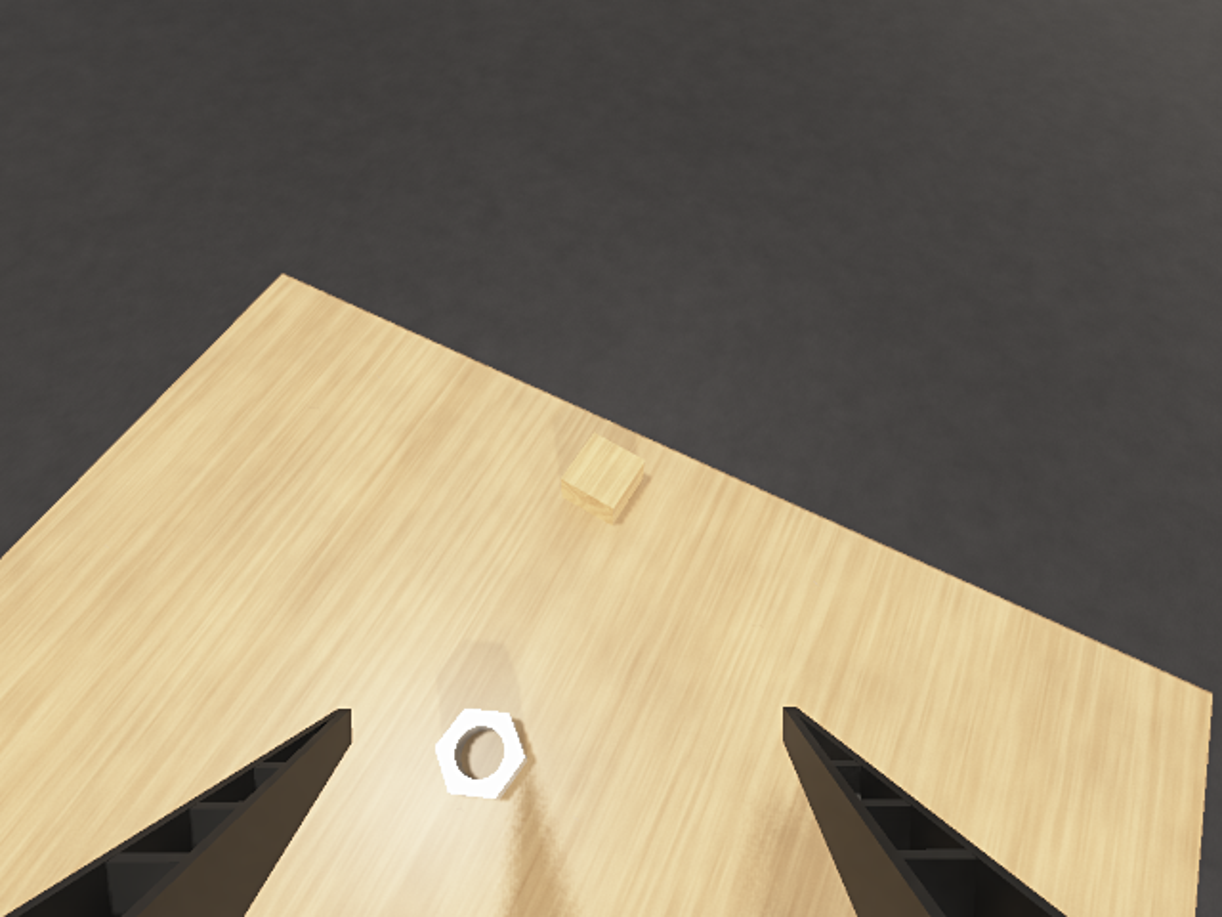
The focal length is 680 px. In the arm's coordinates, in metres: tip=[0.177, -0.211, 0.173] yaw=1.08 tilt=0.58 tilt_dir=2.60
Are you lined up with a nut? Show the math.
Nut: at (457, 746)
Going straight down, the gripper lands at: (576, 766)
Error right in the image ≈ -0.049 m
Error up in the image ≈ 0.008 m
Image right, in the arm's axes = (cos(yaw), sin(yaw)) = (cos(1.08), sin(1.08)) = (0.471, 0.882)
Image up, in the arm's axes = (-sin(yaw), cos(yaw)) = (-0.882, 0.471)
Move = error right × image right + error up × image up = -0.049 × (0.471, 0.882) + 0.008 × (-0.882, 0.471) = (-0.030, -0.039) m
New position = tip + move = (0.177, -0.211) + (-0.030, -0.039) = (0.147, -0.250) m
Length of the move = √((-0.030)² + (-0.039)²) = 0.049 m
Lined up (within 0.02 m)? 0.049 ≥ 0.02, so no
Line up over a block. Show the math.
Block: at (602, 478)
Going straight down, the gripper lands at: (576, 766)
Error right in the image ≈ 0.011 m
Error up in the image ≈ 0.127 m
Image right, in the arm's axes = (cos(yaw), sin(yaw)) = (cos(1.08), sin(1.08)) = (0.471, 0.882)
Image up, in the arm's axes = (-sin(yaw), cos(yaw)) = (-0.882, 0.471)
Move = error right × image right + error up × image up = 0.011 × (0.471, 0.882) + 0.127 × (-0.882, 0.471) = (-0.107, 0.070) m
New position = tip + move = (0.177, -0.211) + (-0.107, 0.070) = (0.070, -0.141) m
Length of the move = √((-0.107)² + 0.070²) = 0.128 m
Lined up before moving (within 0.02 m)? 0.128 ≥ 0.02, so no
